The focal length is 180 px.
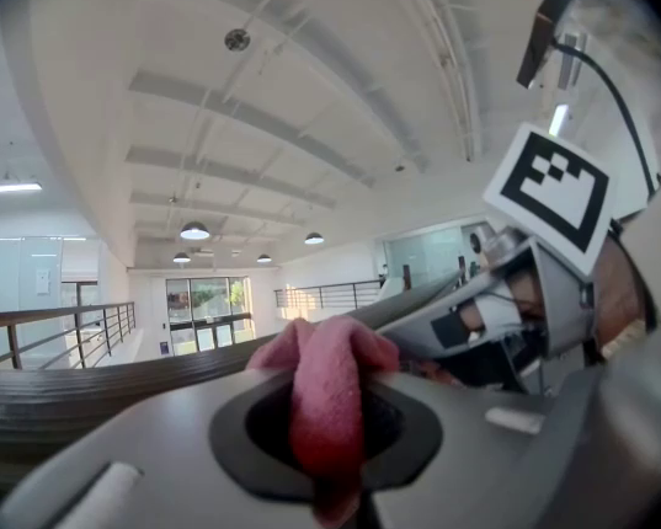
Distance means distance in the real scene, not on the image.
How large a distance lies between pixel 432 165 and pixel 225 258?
22.548 ft

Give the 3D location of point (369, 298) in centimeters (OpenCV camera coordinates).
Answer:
(122.6, 104.3, 563.7)

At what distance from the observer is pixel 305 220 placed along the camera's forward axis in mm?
6573

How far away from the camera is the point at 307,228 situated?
259.14 inches

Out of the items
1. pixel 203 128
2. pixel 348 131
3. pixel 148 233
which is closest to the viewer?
pixel 203 128

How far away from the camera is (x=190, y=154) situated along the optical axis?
269.0 centimetres

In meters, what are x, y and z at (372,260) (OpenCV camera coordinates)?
(1.269, -0.134, 5.564)

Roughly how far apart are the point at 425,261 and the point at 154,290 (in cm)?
920.3

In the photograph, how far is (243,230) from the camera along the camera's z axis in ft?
20.808

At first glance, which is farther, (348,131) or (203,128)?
(348,131)

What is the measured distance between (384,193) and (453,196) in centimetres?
185.6

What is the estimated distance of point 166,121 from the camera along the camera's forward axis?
1822 mm

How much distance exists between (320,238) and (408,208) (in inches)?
99.46

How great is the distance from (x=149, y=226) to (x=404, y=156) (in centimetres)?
730.0

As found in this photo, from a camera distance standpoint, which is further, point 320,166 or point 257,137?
point 320,166

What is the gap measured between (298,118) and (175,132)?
2.120 meters

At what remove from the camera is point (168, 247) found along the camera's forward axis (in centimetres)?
522.1

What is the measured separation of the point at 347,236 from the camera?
578.0cm

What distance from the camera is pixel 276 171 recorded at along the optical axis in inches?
156.40

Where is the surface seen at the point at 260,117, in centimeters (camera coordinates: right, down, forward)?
(-112.1, -247.4, 248.8)

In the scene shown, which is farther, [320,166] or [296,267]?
[296,267]

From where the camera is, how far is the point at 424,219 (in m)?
4.599

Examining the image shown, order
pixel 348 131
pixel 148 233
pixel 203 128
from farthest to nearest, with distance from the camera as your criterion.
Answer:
pixel 148 233, pixel 348 131, pixel 203 128
